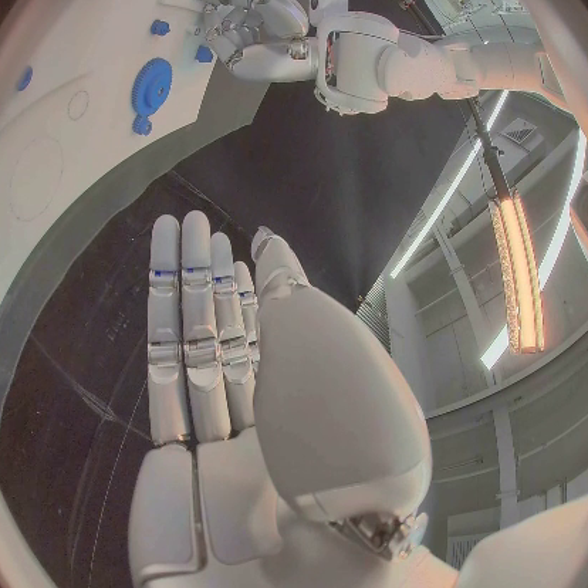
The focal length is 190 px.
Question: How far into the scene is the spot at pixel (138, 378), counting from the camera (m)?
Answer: 0.524

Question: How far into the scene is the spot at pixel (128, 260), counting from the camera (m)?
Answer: 0.598

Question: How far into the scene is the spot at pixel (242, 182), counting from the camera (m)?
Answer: 0.912

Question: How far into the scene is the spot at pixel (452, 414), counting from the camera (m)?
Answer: 1.285

